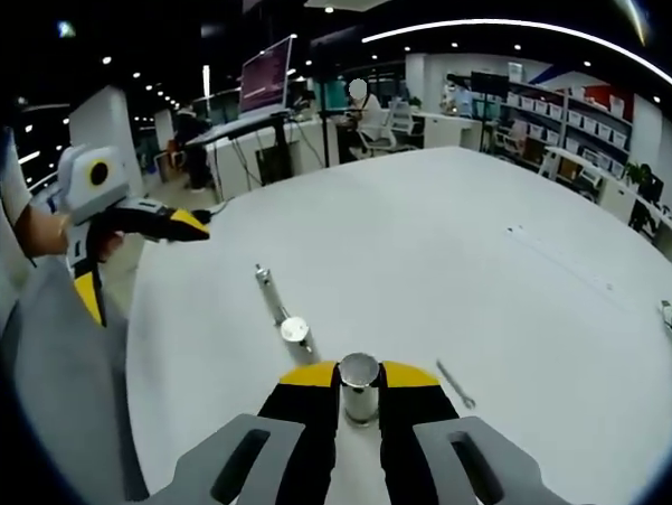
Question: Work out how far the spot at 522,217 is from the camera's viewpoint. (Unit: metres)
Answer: 0.361 metres.

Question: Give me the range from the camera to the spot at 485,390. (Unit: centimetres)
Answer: 14.2 centimetres.

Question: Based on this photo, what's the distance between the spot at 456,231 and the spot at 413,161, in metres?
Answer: 0.414 metres.

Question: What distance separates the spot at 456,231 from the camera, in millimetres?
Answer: 335 millimetres.

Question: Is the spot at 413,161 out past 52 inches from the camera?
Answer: No.

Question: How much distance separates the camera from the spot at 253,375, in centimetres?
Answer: 18.0 centimetres.

